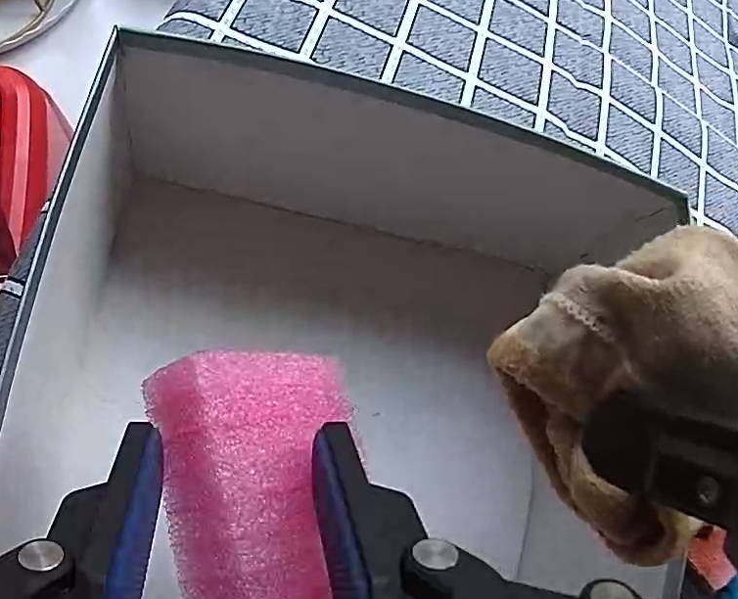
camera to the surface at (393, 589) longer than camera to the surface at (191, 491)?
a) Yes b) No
b) No
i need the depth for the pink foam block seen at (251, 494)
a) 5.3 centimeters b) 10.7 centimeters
b) 10.7 centimeters
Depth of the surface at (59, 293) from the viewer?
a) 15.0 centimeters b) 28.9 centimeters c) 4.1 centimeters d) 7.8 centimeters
a) 15.0 centimeters
